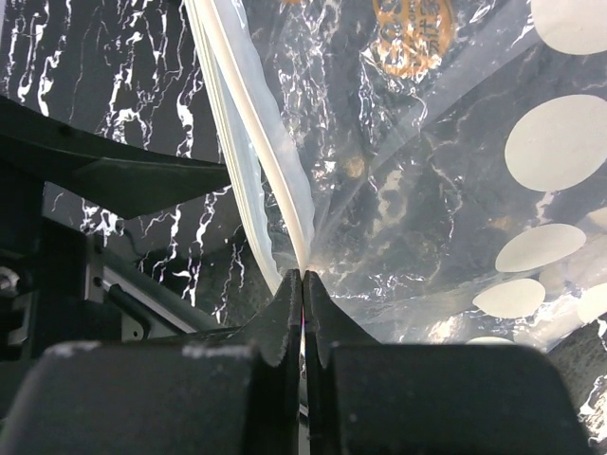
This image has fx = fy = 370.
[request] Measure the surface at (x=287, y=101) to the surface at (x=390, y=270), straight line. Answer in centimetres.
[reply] The distance is about 16.3 centimetres.
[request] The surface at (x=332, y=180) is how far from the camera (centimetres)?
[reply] It's 30.2 centimetres away.
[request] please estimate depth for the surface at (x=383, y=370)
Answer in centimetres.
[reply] Approximately 3.2 centimetres.
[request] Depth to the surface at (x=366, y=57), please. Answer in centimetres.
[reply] The depth is 28.3 centimetres.
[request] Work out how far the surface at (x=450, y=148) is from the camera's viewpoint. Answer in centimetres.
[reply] About 26.7 centimetres from the camera.
